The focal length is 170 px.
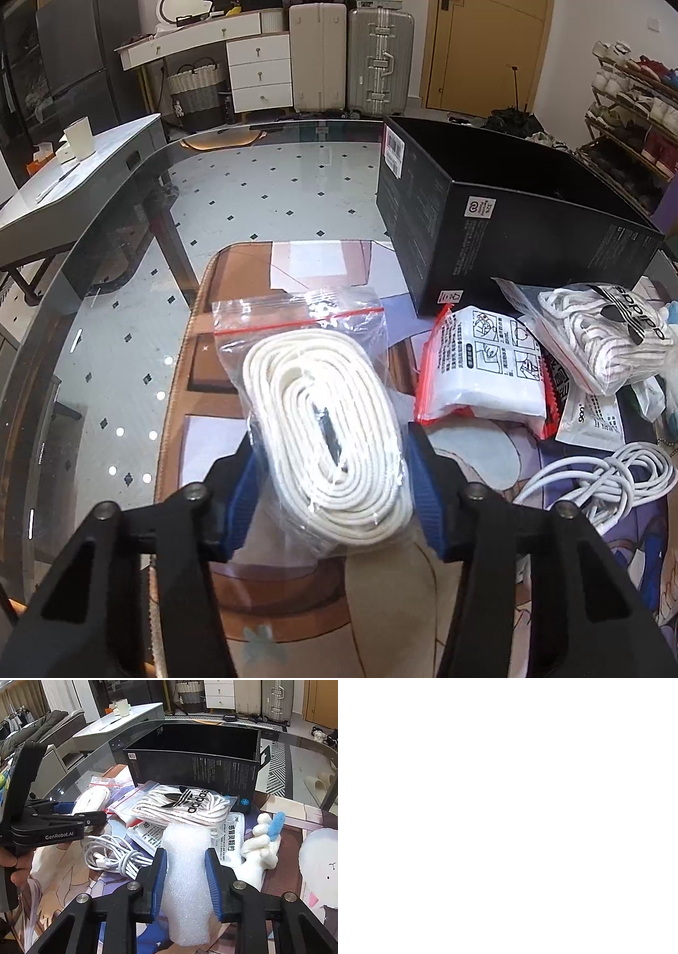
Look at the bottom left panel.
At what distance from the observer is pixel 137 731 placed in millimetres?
557

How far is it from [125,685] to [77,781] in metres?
2.30

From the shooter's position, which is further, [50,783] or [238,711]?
[238,711]

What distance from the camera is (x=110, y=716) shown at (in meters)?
1.21

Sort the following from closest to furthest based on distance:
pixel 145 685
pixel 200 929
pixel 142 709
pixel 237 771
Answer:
pixel 200 929 → pixel 237 771 → pixel 142 709 → pixel 145 685

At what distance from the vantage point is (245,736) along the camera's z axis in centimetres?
23.0

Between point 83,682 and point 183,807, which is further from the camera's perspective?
point 83,682

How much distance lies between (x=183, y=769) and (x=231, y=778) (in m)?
0.06

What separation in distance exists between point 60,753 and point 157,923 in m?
1.93

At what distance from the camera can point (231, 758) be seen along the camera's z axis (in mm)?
158

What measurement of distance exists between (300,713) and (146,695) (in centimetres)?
206.8

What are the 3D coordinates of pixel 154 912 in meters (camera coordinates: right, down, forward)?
(-0.007, 0.041, 0.066)

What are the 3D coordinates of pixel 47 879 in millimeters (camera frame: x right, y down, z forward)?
(-184, 94, 193)

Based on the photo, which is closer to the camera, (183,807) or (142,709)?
(183,807)

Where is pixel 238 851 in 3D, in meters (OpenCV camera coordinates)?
(0.074, 0.038, 0.168)

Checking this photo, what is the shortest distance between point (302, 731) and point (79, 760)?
243.7 centimetres

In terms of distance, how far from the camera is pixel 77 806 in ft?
0.80

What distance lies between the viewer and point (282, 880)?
13.6 centimetres

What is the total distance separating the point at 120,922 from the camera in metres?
0.05

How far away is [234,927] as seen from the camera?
0.402ft

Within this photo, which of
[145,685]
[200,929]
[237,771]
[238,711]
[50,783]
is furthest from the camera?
[145,685]

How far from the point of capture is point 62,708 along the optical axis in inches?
96.16

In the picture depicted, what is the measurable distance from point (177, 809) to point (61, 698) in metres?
3.87
